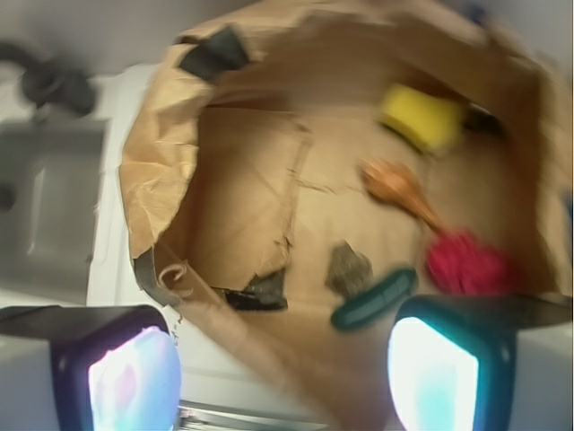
I'd like the distance from the camera to the brown paper bag near <147, 180>. [centimetres]
14.8 centimeters
Distance from the dark rock near <347, 268> to the brown paper bag near <147, 180>? [centimetres]
14.5 centimeters
If I drew a straight line from the spot at pixel <525, 61> to the red crumpled cloth near <466, 266>, how long would it be? [centimetres]
13.0 centimeters
What's the camera's distance to the spot at pixel <78, 268>? [centimetres]
28.3 centimeters
Is it more than 28 centimeters from the camera to the yellow sponge near <422, 117>? (Y/N)
N
